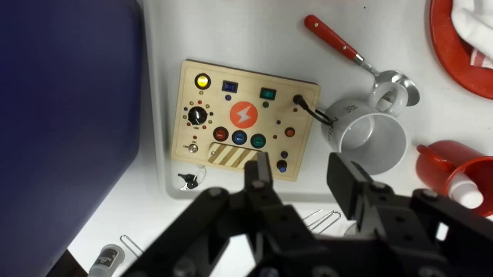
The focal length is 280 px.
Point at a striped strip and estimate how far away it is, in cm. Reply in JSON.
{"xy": [231, 155], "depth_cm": 41.8}
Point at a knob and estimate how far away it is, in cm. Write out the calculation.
Position in the image: (197, 115)
Edge pixels: (188, 115), (207, 115)
Size in pixels = 207 − 188 = 19 px
True size ≈ 2.7 cm
Depth = focal length × true size ÷ size in pixels = 280 × 2.7 ÷ 19 = 39.8 cm
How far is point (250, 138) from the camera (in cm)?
41.2
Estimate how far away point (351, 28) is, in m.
0.38
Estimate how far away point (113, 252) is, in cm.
49.9
